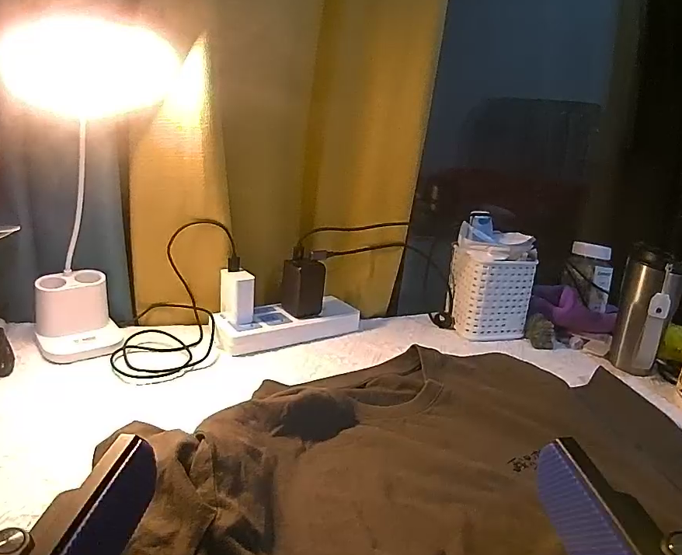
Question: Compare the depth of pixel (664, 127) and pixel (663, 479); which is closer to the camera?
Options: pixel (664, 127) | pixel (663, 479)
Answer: pixel (663, 479)

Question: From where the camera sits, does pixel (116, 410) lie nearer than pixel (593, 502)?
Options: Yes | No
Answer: No

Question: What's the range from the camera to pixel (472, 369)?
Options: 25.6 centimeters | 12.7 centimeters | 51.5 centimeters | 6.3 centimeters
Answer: 51.5 centimeters

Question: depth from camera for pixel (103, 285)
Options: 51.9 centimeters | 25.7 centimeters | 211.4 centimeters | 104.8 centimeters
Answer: 51.9 centimeters

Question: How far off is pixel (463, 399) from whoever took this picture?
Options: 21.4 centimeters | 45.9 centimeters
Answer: 45.9 centimeters

